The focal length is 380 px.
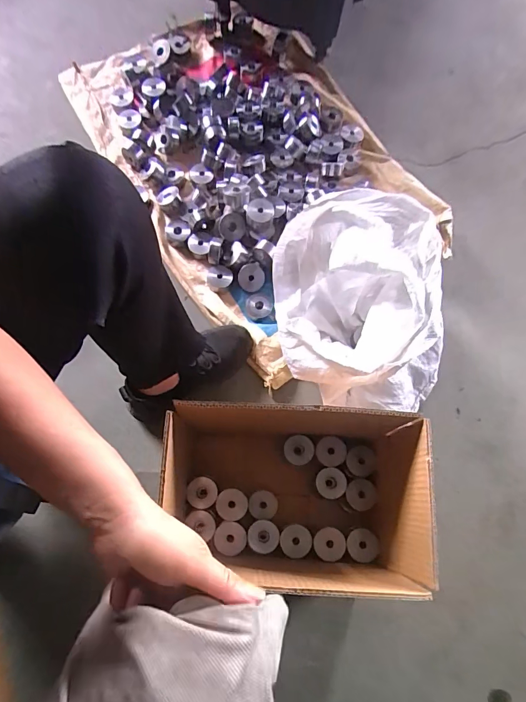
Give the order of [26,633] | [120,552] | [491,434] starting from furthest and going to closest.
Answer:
1. [491,434]
2. [26,633]
3. [120,552]

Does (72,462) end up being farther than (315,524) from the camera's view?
No

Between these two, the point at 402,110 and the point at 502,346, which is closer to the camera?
the point at 502,346

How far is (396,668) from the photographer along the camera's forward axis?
1.814ft

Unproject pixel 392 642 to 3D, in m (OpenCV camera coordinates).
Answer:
(0.209, 0.480, 0.566)

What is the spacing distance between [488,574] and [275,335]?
1.772 feet

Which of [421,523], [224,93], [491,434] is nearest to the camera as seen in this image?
[421,523]

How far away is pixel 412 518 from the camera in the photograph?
17.01 inches

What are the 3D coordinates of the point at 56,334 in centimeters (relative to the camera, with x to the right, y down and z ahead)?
(-24.8, -1.2, 45.5)

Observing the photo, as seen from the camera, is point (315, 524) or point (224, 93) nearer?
point (315, 524)

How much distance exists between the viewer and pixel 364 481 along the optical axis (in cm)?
58.2

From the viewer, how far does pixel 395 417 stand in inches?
18.07

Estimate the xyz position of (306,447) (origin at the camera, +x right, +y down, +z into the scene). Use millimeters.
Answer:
(68, 164, 601)

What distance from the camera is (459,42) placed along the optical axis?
1.036 meters

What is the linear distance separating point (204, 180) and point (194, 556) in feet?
2.522

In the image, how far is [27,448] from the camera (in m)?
0.246

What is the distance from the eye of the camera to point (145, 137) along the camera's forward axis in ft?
2.728

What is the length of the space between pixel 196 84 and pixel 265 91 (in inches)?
5.83

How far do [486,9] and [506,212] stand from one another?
0.484 metres

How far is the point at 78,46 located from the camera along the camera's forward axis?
0.996m

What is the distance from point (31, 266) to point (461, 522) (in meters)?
0.741

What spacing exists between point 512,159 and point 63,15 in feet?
3.371

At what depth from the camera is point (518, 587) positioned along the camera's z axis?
59.6 cm
